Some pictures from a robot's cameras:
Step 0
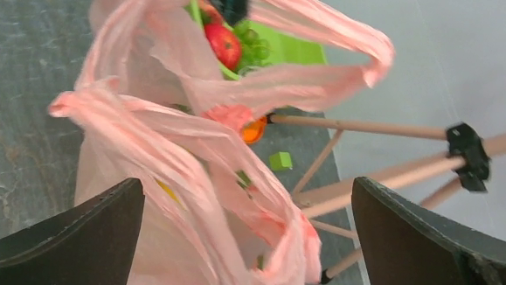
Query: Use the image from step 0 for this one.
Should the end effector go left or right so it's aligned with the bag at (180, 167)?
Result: Left.
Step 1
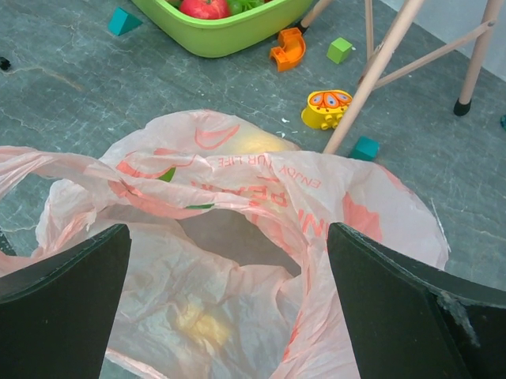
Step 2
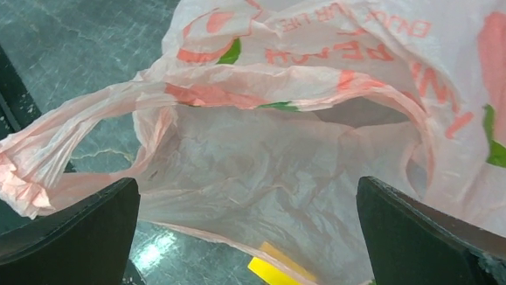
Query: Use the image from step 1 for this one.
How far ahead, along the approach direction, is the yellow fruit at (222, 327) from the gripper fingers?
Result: 1.9 cm.
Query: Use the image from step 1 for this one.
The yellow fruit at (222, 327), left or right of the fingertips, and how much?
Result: 0.7 cm to the left.
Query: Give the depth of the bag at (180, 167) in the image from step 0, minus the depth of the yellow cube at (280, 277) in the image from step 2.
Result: -10.8 cm.
